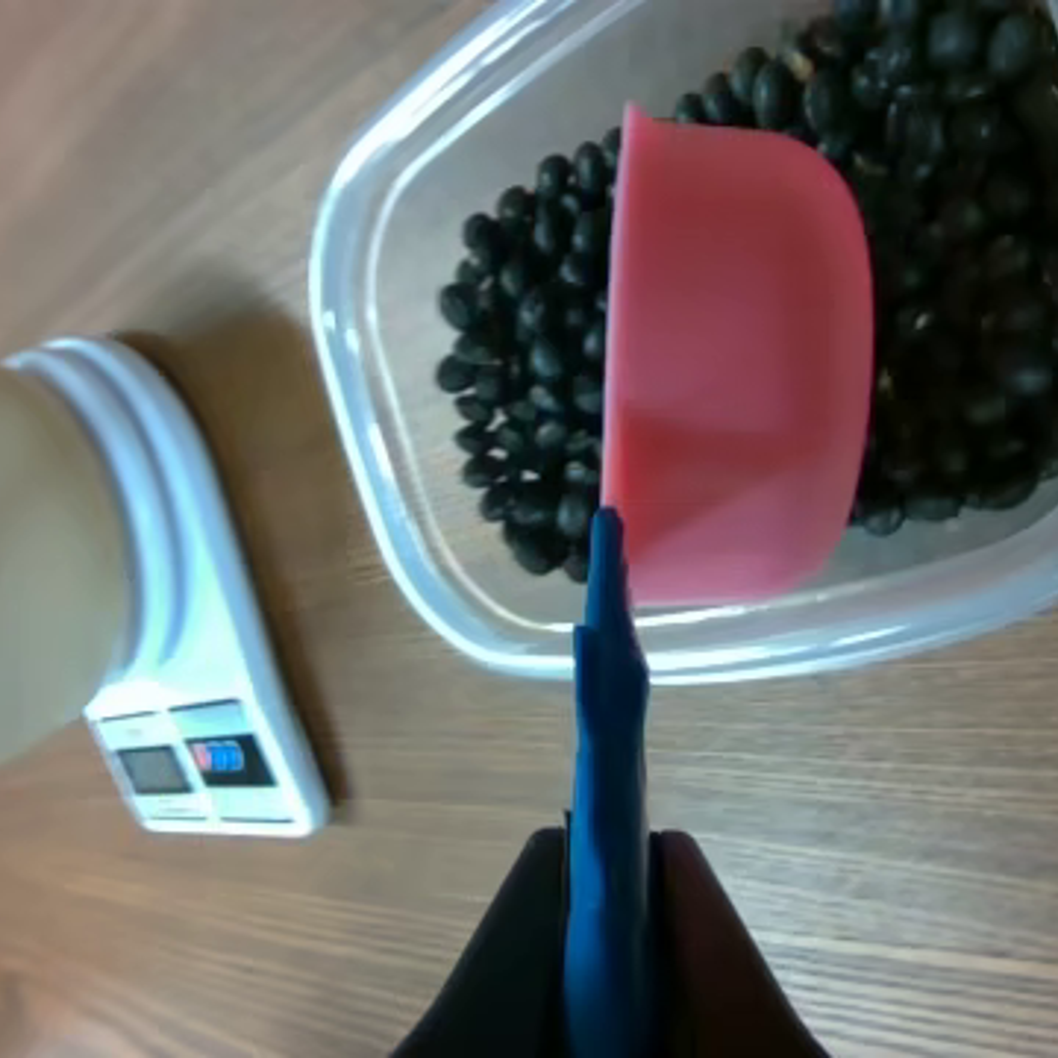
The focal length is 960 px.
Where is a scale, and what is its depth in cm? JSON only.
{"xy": [195, 724], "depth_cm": 39.3}
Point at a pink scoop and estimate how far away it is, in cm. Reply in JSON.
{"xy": [736, 380], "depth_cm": 12.8}
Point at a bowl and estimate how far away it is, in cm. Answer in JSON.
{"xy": [521, 92], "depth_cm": 17.3}
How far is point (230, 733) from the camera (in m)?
0.38
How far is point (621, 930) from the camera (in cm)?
6.9
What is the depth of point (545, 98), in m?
0.17
